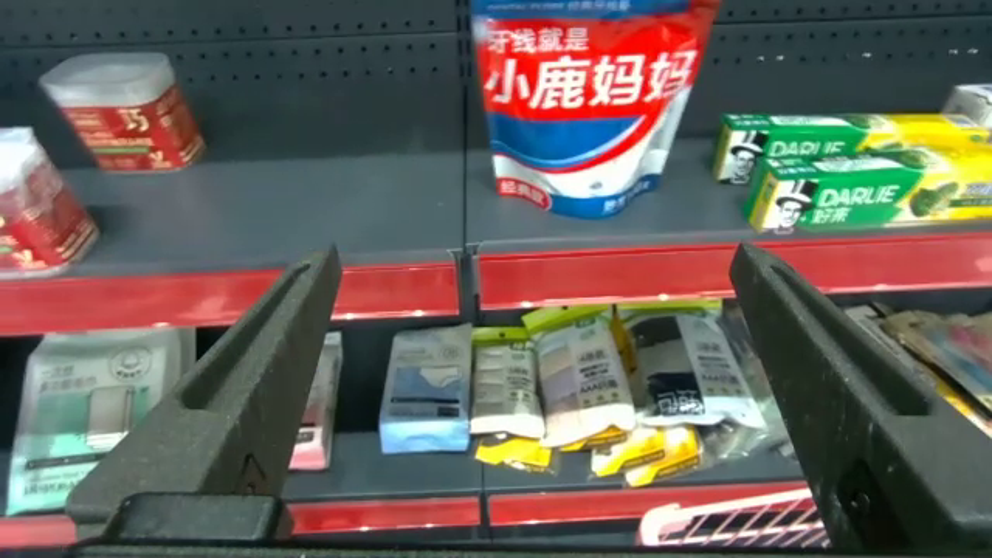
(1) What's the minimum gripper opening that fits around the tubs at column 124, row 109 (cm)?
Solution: Something like 9 cm.
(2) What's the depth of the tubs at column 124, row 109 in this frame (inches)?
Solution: Around 16 in.
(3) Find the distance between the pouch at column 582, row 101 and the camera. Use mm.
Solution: 329 mm from the camera.
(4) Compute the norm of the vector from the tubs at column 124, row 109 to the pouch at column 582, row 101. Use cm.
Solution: That's roughly 36 cm.
